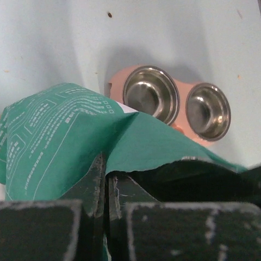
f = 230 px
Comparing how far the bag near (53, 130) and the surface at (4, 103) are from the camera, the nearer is the bag near (53, 130).
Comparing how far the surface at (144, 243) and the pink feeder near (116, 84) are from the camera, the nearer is the surface at (144, 243).
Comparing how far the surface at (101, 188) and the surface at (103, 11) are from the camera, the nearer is the surface at (101, 188).
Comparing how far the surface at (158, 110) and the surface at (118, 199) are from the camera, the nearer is the surface at (118, 199).
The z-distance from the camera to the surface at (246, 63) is 70.2 cm.
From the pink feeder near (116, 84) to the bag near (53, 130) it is 30.5 cm.
